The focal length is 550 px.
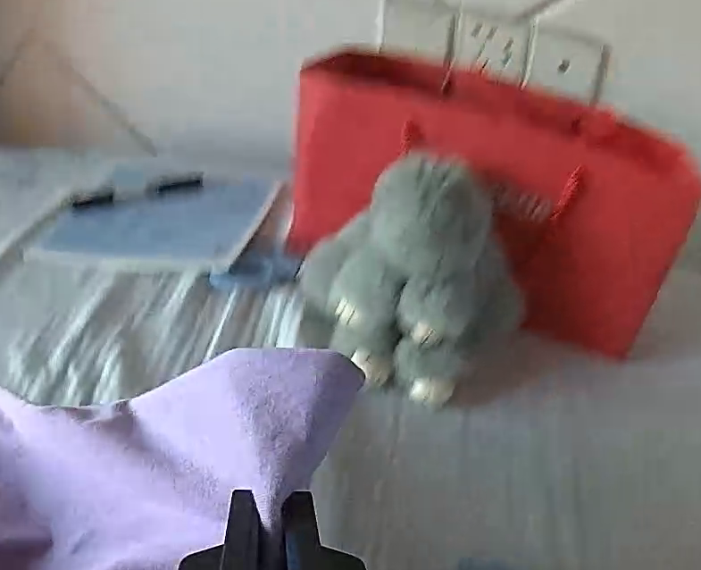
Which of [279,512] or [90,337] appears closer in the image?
[279,512]

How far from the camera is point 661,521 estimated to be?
266 mm

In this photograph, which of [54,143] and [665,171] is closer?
[665,171]

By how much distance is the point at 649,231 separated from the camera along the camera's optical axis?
1.023ft

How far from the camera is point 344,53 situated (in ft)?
1.360

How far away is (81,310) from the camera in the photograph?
1.167 ft

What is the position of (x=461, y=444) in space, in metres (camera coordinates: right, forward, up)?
(0.065, 0.300, -0.088)

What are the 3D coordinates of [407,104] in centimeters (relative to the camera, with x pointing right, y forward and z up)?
(3.8, 33.0, 11.3)

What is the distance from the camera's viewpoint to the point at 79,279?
38.4 centimetres

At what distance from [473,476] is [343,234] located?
17.5 centimetres

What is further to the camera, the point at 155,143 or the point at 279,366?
the point at 155,143

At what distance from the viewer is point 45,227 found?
0.438 meters

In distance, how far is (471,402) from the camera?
32.6cm

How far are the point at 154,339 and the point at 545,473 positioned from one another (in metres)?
0.255

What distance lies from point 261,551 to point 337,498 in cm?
17.9

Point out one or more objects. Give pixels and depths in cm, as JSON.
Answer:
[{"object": "grey plush toy", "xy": [415, 285], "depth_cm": 31.6}, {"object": "blue board", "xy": [165, 222], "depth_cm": 44.9}, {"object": "bed", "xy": [585, 473], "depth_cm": 29.1}, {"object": "red paper bag", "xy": [585, 222], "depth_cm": 32.7}]

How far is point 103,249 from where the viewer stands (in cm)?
41.3

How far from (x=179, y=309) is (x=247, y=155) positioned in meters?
0.383
